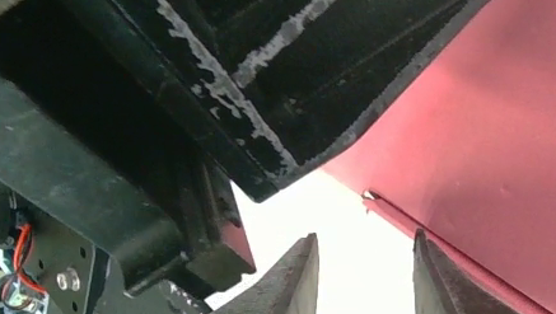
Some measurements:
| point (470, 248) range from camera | 14.5 centimetres |
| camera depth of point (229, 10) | 9.0 centimetres |
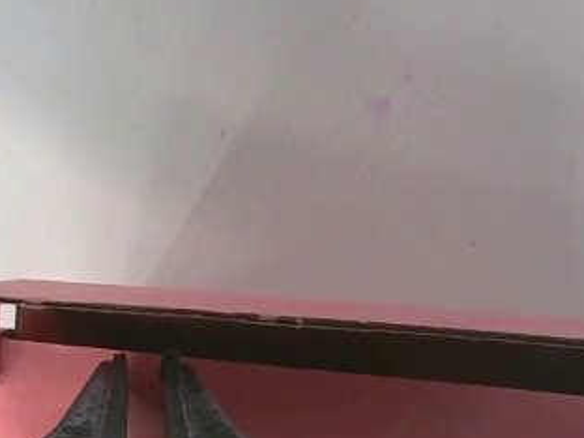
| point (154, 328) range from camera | 14.2 centimetres |
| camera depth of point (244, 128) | 23.8 centimetres |
